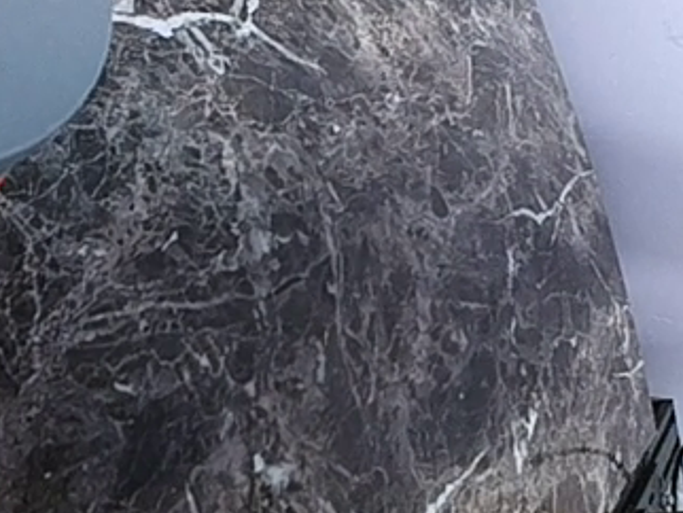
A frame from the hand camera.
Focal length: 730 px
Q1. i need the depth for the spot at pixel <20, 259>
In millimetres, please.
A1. I'd say 180 millimetres.

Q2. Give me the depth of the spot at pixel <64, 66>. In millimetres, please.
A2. 77 millimetres or so.

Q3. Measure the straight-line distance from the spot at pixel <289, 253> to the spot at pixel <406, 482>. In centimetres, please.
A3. I'd say 10.7 centimetres.

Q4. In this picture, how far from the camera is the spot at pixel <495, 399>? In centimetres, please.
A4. Maybe 36.6 centimetres.

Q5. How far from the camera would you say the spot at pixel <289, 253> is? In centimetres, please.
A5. About 26.5 centimetres from the camera.

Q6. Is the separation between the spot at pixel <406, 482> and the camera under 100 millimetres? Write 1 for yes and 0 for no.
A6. 0

